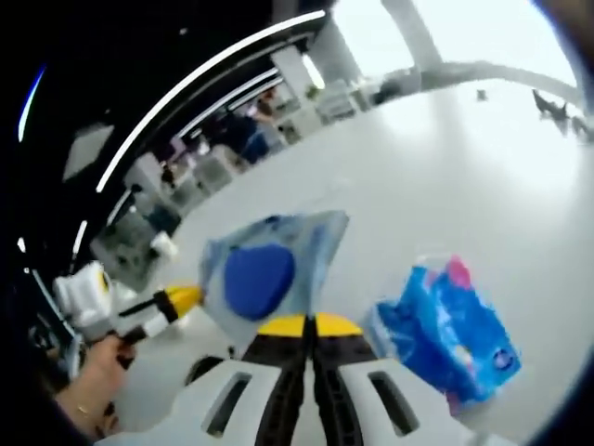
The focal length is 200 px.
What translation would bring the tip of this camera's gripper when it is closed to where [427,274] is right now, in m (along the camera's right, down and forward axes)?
(0.091, -0.015, 0.012)

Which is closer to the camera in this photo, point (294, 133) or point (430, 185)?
point (430, 185)

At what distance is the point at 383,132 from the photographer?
19.61 inches

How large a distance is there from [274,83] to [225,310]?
585.4 cm

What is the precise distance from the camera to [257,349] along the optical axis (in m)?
0.071

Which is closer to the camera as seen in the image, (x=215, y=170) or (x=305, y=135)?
(x=215, y=170)

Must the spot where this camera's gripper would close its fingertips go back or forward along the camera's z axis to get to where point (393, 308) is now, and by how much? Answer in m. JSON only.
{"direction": "forward", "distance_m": 0.022}

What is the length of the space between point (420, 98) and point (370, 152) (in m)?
0.620

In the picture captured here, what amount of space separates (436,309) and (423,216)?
0.141 metres

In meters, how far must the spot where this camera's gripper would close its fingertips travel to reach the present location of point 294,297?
0.020

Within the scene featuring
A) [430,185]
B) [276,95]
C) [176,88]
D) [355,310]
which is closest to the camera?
[355,310]

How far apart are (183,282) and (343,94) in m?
3.135

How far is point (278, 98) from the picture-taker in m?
4.624

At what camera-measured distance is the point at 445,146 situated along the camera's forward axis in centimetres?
30.8

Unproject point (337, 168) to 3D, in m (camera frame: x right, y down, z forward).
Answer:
(0.074, -0.135, 0.445)

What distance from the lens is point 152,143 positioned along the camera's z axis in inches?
147.87

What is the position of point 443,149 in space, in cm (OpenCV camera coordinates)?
(27.7, -15.6, 30.5)

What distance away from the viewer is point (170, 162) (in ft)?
8.786

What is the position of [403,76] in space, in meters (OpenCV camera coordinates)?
(1.088, -1.669, 1.523)

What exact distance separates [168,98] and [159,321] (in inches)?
180.71

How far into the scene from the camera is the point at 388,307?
152 millimetres

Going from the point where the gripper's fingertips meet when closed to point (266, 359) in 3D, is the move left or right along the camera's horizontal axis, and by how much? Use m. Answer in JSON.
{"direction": "left", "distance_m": 0.027}

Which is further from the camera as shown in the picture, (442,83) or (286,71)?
(286,71)

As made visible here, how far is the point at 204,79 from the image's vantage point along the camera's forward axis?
11.367ft

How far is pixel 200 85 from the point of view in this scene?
11.604 feet

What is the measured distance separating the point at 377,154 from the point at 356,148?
0.312 ft

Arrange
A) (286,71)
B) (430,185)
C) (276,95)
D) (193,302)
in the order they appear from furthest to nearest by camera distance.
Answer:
(276,95) > (286,71) > (430,185) > (193,302)
